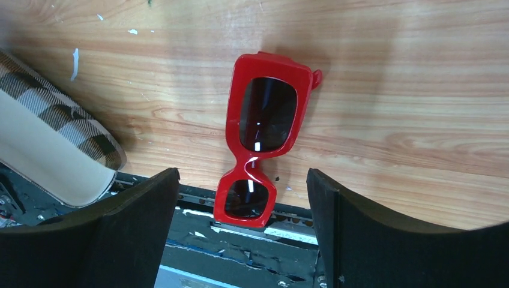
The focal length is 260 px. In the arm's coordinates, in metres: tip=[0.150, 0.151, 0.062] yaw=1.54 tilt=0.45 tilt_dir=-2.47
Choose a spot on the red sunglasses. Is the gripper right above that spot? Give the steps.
Red sunglasses: at (264, 120)
Spot straight below the gripper: (253, 154)
Offset right in the image ≈ 0.006 m
Offset up in the image ≈ 0.025 m
Image right, in the arm's axes = (cos(yaw), sin(yaw)) = (cos(1.54), sin(1.54)) = (0.031, 1.000)
Image up, in the arm's axes = (-sin(yaw), cos(yaw)) = (-1.000, 0.031)
Move = offset right · image right + offset up · image up = 0.006 · (0.031, 1.000) + 0.025 · (-1.000, 0.031) = (-0.025, 0.007) m
Goal = tip + move = (0.150, 0.151) + (-0.025, 0.007) = (0.125, 0.158) m
Distance to move = √((-0.025)² + 0.007²) = 0.026 m
Lined up (within 0.02 m)? 0.026 ≥ 0.02, so no
